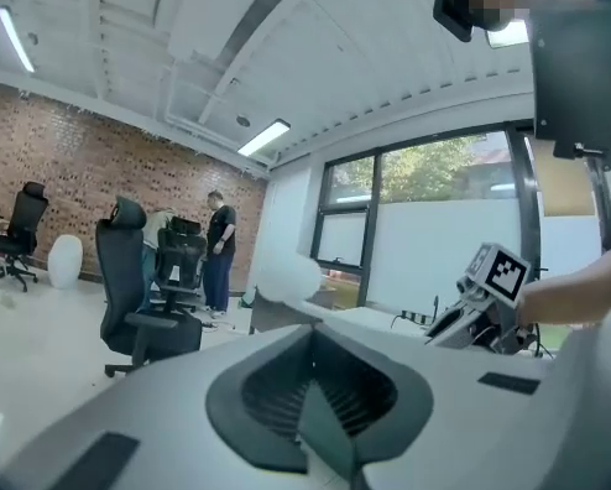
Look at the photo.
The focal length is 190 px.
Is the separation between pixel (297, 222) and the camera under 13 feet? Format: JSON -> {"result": false}
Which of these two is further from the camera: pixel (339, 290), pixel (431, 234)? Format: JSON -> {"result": "pixel (339, 290)"}
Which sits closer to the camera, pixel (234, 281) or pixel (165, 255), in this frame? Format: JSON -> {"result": "pixel (165, 255)"}
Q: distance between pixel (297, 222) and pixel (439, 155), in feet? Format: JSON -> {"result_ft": 12.7}
